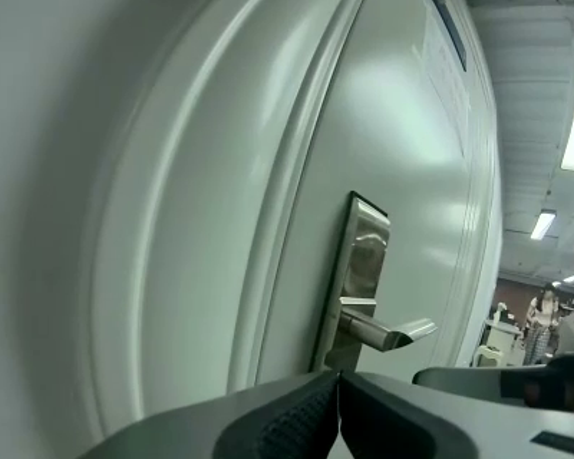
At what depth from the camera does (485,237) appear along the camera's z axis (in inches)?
27.07

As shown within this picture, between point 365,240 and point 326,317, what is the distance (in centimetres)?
8.5

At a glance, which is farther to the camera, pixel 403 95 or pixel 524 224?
pixel 524 224

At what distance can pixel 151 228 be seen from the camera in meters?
0.091

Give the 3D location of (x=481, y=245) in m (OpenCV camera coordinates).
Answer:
(0.804, 0.039, 0.683)

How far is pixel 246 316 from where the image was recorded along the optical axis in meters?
0.141

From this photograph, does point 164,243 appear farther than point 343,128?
No

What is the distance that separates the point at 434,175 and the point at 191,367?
16.53 inches

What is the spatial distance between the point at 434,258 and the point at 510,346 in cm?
341.5

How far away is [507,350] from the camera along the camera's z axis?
173.1 cm

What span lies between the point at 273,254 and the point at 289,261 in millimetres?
18

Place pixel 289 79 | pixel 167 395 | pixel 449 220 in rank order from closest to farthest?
1. pixel 167 395
2. pixel 289 79
3. pixel 449 220

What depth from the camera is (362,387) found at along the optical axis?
69mm

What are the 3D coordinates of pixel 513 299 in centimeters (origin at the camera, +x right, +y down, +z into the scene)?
(461.5, 126.8, 281.6)

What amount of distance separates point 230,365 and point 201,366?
2.4 centimetres

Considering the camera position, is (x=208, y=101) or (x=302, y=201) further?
(x=302, y=201)

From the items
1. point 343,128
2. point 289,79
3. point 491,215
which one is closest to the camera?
point 289,79

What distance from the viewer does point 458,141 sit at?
40.9cm

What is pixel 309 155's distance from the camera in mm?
171

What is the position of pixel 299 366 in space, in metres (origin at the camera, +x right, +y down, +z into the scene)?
(0.007, 0.126, 0.176)

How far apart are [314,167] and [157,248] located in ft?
0.420

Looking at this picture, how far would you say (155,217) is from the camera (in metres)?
0.092

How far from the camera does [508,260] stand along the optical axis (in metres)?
2.971
